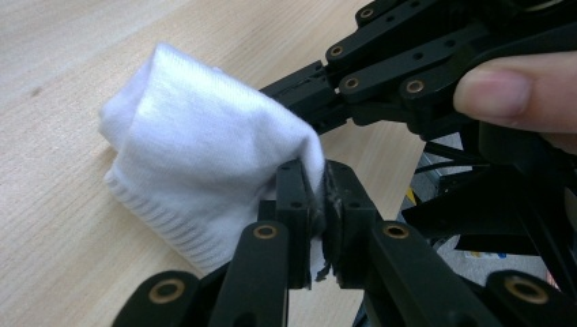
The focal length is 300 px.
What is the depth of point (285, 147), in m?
0.085
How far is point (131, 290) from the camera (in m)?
0.118
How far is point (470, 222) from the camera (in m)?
0.400
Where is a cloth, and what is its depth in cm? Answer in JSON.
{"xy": [203, 136], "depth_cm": 7.9}
